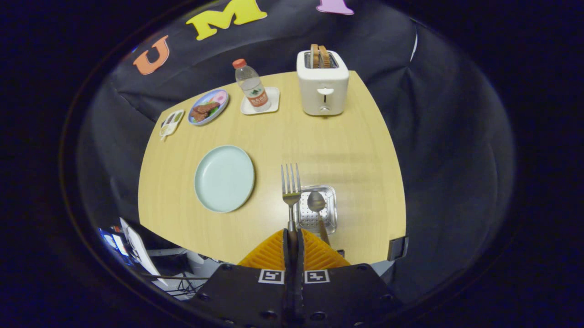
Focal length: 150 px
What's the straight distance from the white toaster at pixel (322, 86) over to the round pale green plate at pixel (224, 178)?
Somewhere around 38.1 centimeters.
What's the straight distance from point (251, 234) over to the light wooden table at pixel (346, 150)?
Somewhere around 36.3 centimeters.
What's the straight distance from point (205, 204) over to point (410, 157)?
Somewhere around 91.8 centimeters.
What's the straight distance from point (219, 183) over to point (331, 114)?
Somewhere around 40.5 centimeters.
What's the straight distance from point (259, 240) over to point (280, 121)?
Somewhere around 39.6 centimeters.
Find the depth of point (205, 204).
Roughly 35.0 centimeters.
